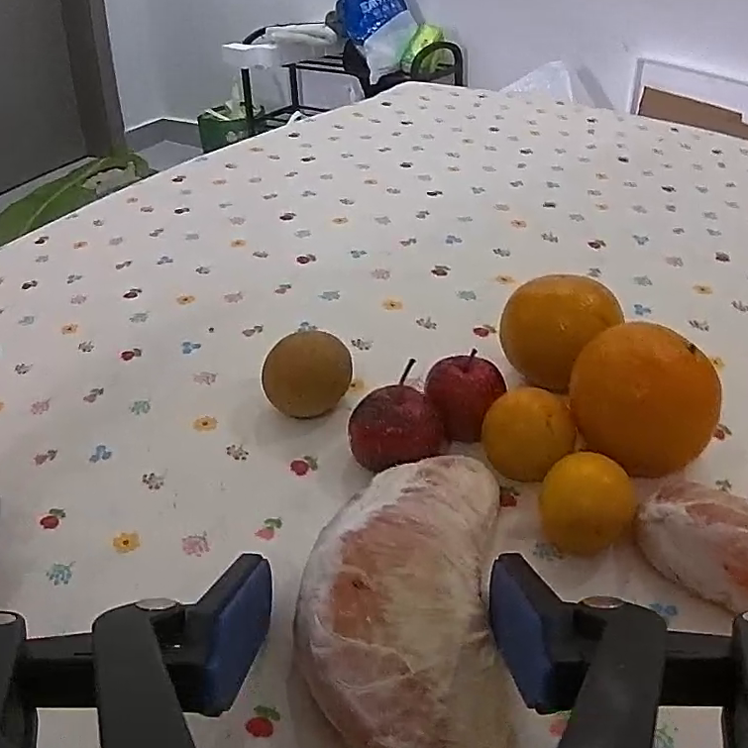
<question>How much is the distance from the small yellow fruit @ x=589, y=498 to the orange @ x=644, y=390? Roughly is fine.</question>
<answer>Roughly 3 cm.</answer>
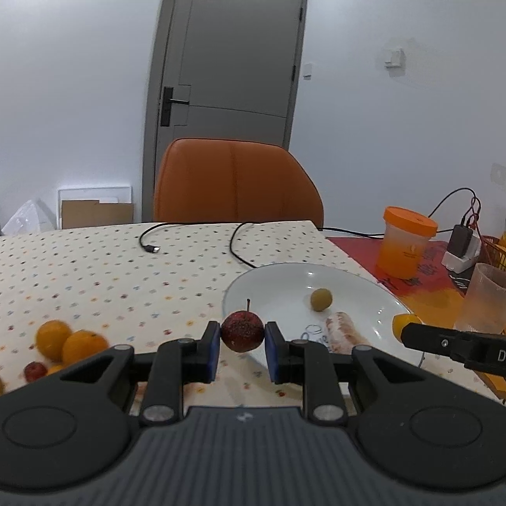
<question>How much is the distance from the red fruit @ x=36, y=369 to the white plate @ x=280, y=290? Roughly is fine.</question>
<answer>Roughly 27 cm.</answer>
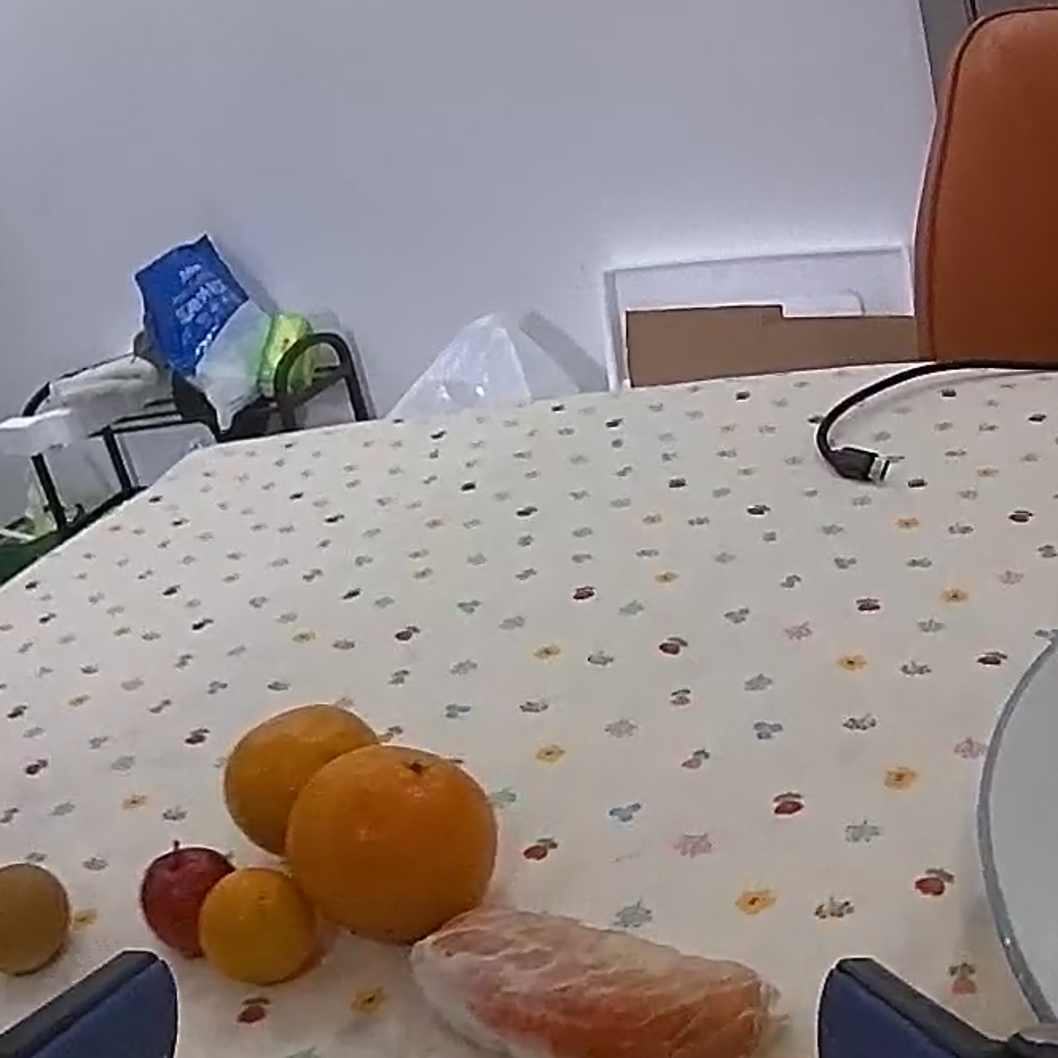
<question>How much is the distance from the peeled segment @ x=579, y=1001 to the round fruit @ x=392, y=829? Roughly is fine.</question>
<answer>Roughly 6 cm.</answer>
